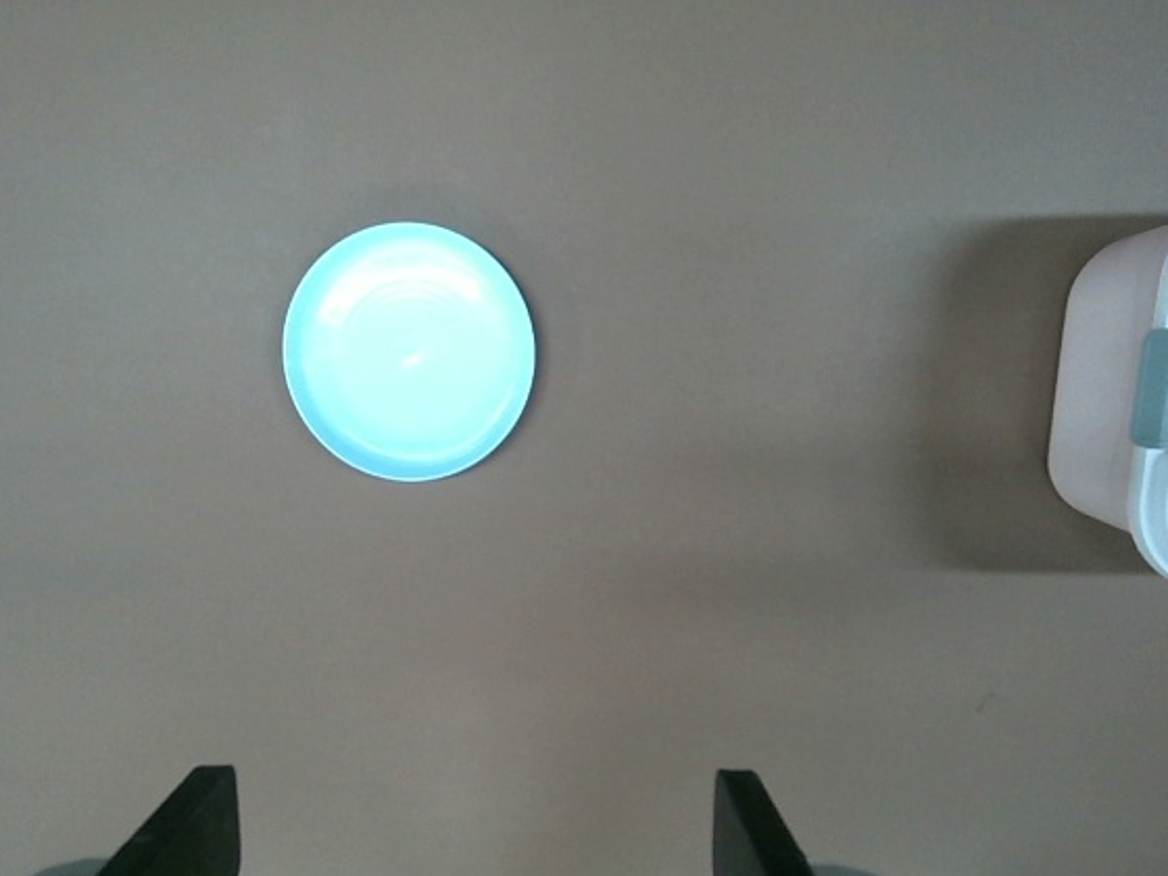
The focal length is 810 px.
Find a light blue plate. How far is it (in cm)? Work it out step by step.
Pixel: (409, 328)
Edges: (409, 224), (409, 480)
Size in pixels = 480 - 224 = 256 px
Real size: about 18.5 cm
Depth = focal length * real size / size in pixels = 810 * 18.5 / 256 = 58.5 cm
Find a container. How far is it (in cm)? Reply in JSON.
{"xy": [1118, 407], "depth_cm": 49.1}
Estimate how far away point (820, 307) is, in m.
0.583
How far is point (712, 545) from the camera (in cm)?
62.1
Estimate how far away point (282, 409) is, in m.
0.619
